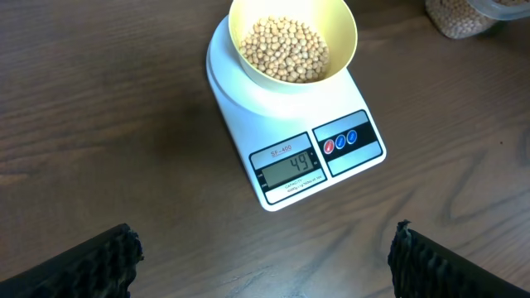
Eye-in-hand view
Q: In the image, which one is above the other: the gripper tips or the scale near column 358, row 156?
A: The scale near column 358, row 156
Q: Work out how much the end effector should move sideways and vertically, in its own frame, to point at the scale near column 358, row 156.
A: Right by 9.7 centimetres / down by 6.1 centimetres
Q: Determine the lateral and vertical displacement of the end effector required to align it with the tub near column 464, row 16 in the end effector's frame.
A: Right by 24.3 centimetres / up by 7.5 centimetres
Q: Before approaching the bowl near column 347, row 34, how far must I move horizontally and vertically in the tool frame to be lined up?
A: Right by 7.8 centimetres / up by 5.8 centimetres
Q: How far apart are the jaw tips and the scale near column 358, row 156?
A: Approx. 21.8 centimetres
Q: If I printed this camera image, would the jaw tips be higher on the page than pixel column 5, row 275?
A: Yes
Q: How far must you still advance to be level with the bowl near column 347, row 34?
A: Approx. 21.1 centimetres
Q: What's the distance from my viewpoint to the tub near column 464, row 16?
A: Approx. 32.9 centimetres
